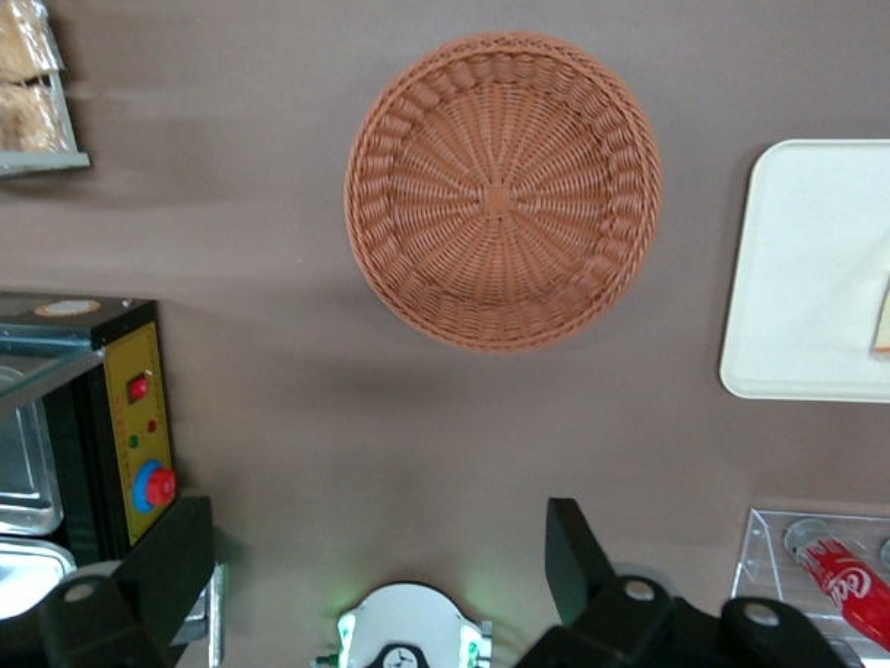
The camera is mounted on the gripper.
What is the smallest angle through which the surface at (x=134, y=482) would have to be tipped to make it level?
approximately 88 deg
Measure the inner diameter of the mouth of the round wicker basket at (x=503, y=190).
approximately 276 mm
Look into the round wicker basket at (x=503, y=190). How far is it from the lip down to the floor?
approximately 49 mm
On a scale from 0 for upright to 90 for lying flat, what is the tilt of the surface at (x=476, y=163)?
approximately 90 deg
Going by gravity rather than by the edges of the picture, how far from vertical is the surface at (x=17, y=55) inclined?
approximately 81 deg
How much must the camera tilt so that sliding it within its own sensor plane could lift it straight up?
approximately 72 deg
